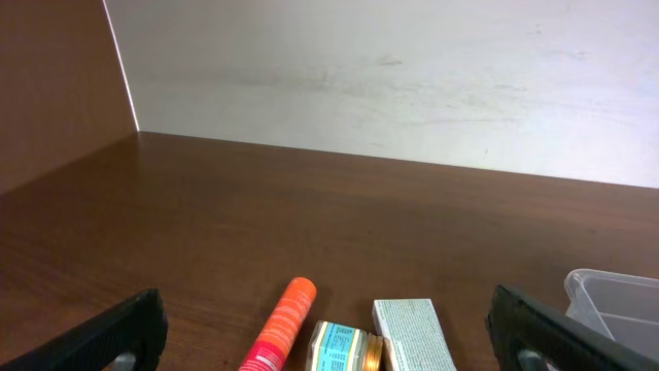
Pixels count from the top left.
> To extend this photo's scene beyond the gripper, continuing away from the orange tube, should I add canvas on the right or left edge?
right
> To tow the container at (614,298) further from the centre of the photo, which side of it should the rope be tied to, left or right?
right
